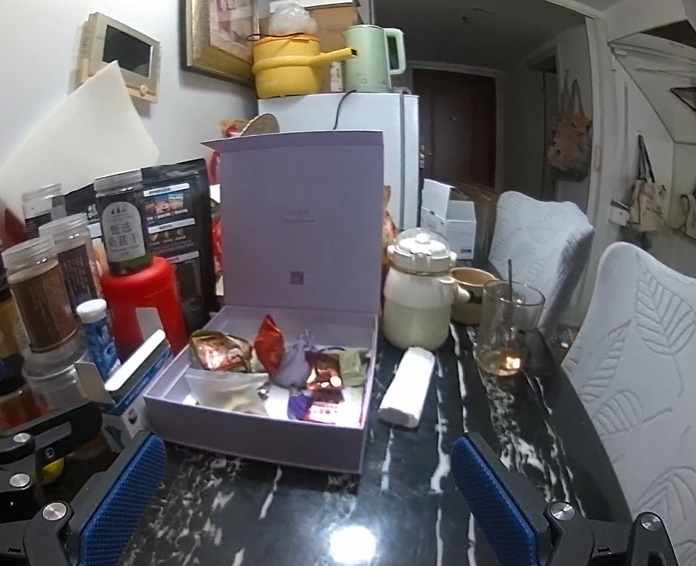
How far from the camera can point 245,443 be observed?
11.72 inches

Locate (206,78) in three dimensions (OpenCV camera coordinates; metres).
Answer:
(-0.372, -0.591, 0.844)

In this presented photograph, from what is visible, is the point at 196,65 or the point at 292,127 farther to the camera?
the point at 292,127

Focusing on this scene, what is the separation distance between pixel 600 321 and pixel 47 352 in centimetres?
67.3

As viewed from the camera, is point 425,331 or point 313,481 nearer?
point 313,481

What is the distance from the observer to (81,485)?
0.24 metres

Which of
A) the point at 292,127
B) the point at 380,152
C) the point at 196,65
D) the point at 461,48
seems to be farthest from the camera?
the point at 461,48

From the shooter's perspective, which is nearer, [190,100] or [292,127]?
[190,100]

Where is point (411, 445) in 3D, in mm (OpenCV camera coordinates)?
(67, 159, 331)

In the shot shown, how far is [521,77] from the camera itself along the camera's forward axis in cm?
276.4

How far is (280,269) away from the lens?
1.561 ft

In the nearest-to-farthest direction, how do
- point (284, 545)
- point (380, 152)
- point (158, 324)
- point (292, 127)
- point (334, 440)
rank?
point (284, 545) → point (334, 440) → point (158, 324) → point (380, 152) → point (292, 127)

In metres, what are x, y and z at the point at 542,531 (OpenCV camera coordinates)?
(0.050, 0.057, 0.062)

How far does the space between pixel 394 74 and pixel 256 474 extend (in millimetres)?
1150

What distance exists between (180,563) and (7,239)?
442mm

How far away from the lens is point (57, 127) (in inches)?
14.91

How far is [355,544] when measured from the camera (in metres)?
0.23

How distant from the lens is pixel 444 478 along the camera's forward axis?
0.29 m

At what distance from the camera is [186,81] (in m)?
0.75

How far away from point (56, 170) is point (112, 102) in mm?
184

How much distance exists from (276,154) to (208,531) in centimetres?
42.7

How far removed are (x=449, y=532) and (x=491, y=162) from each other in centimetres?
392.0

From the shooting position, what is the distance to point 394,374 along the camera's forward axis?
17.44 inches
